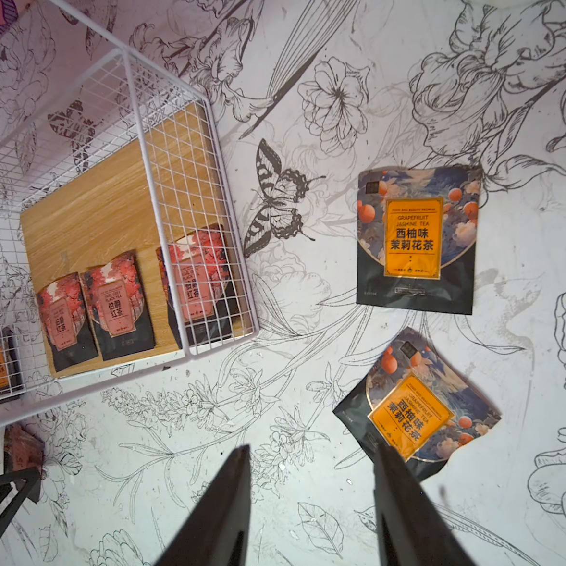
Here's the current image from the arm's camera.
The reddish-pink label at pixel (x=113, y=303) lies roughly 0.305 m from the fingertips.
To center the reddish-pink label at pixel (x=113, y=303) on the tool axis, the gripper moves 0.201 m left and 0.074 m down.
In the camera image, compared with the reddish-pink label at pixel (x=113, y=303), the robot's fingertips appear lower.
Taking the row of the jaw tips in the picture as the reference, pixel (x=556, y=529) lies below it.
